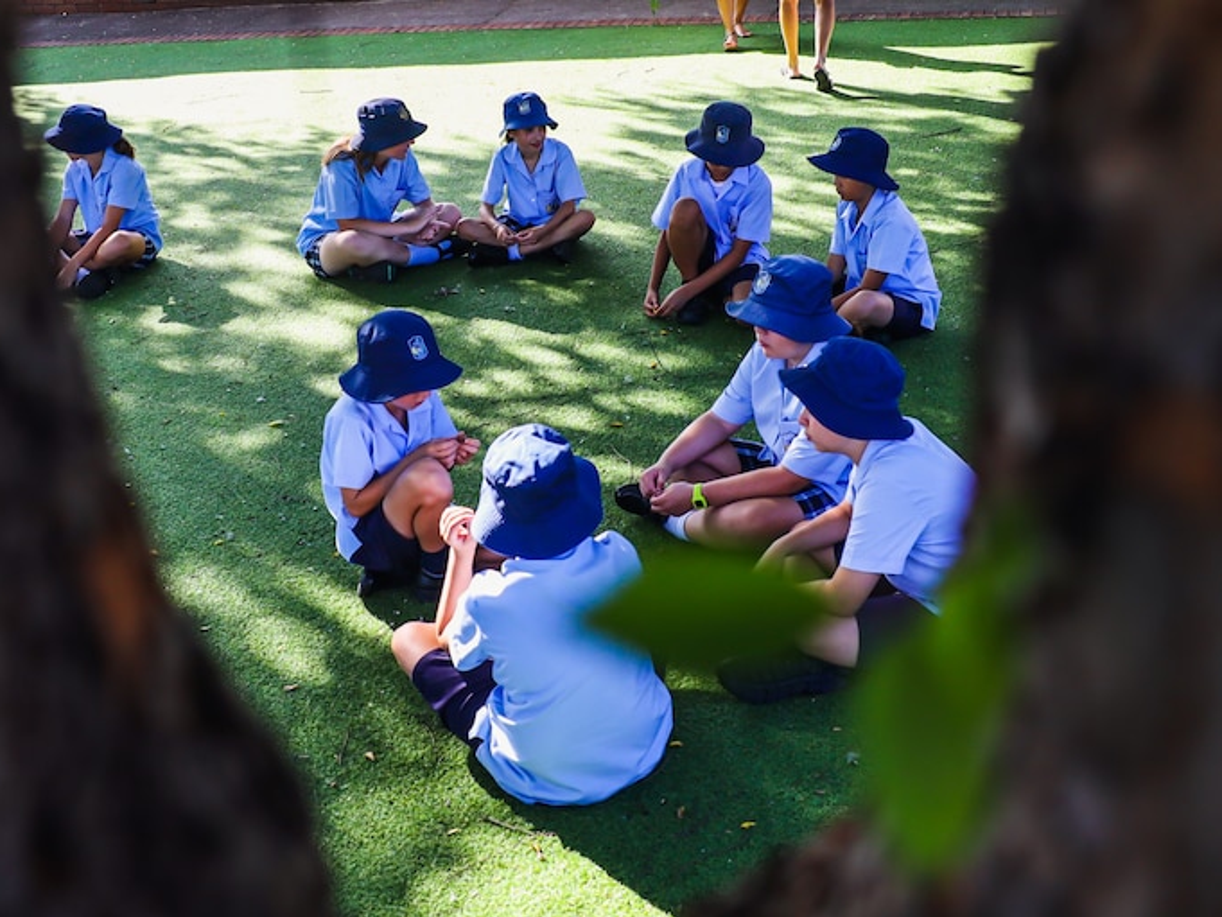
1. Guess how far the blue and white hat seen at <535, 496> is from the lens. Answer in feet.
11
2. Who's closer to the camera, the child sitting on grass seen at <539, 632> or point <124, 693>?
point <124, 693>
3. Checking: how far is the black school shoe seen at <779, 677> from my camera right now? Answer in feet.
11
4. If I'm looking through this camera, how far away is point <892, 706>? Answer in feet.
4
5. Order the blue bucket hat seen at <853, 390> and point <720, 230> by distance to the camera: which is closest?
blue bucket hat seen at <853, 390>
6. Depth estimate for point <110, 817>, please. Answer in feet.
5
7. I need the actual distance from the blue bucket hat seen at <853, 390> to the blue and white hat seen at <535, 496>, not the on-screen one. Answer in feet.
2
